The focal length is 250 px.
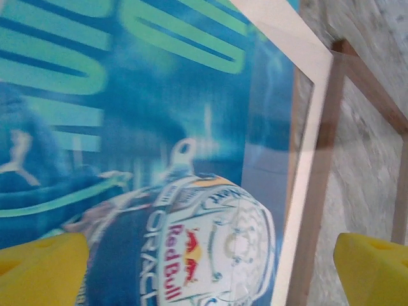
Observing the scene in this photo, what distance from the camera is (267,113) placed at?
22.9 centimetres

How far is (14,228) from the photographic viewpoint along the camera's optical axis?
0.118 metres

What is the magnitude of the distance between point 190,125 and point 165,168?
0.035 metres

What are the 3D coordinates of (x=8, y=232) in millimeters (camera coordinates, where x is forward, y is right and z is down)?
(116, -93, 37)

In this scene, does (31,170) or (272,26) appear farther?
(272,26)

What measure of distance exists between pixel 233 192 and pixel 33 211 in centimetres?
13.6

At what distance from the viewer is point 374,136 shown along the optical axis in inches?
15.63

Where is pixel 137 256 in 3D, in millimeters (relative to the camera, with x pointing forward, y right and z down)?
(156, -44, 64)

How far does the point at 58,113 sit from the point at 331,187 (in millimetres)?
303

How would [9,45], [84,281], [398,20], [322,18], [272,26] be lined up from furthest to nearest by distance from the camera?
1. [398,20]
2. [322,18]
3. [272,26]
4. [84,281]
5. [9,45]

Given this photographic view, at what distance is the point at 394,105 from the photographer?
44.9cm

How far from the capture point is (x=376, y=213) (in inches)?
16.10

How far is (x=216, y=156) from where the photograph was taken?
0.194 m

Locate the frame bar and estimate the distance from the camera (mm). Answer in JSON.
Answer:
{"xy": [373, 86], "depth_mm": 385}

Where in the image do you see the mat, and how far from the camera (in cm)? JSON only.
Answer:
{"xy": [280, 32], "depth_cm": 23.9}

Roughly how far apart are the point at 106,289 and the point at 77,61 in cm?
12.9

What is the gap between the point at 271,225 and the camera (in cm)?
23.7

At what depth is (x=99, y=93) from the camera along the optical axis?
0.457 feet

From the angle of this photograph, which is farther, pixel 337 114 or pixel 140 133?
pixel 337 114
